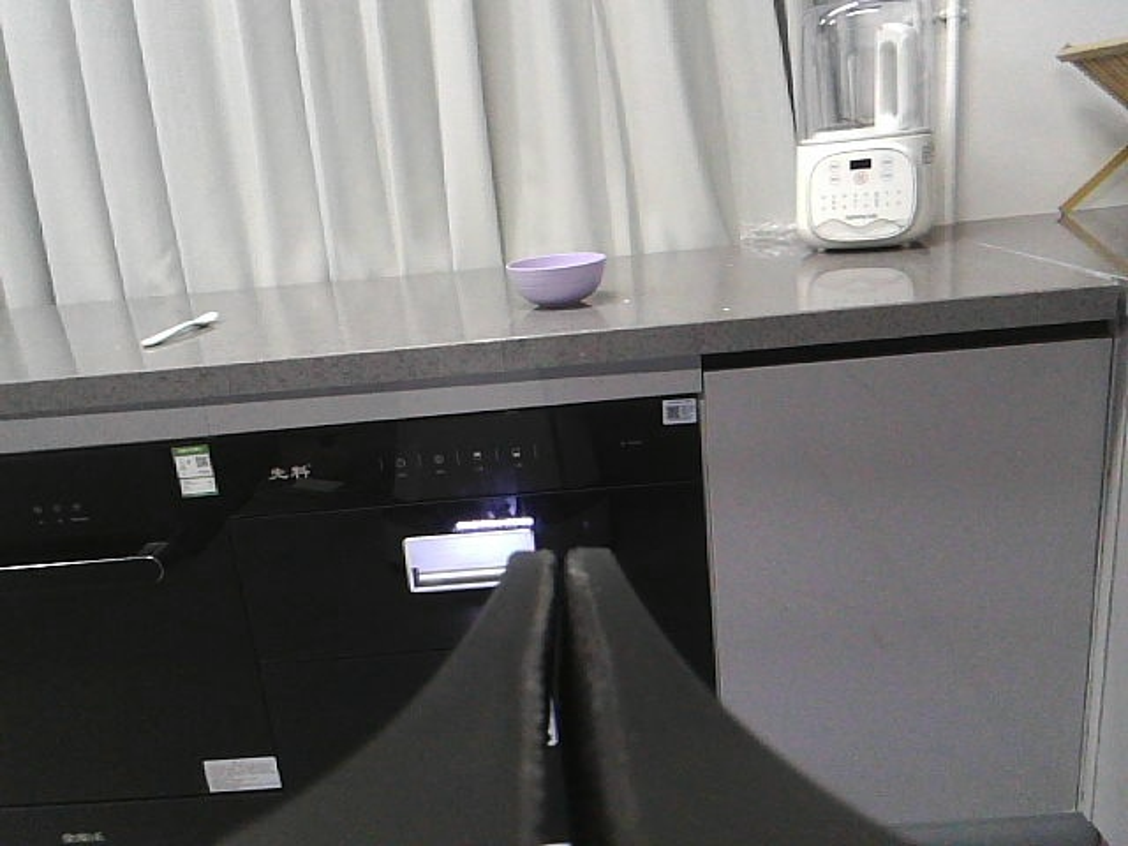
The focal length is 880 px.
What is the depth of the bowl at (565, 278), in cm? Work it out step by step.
True size ≈ 11.0 cm
Edge pixels: (514, 283), (600, 276)
Size in the image = sqrt((600 - 514)^2 + (283 - 276)^2) = 86 px
Distance = focal length * true size / size in the image = 880 * 11.0 / 86 = 112.6 cm
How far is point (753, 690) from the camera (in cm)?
112.9
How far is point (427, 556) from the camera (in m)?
1.090
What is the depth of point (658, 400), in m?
1.021
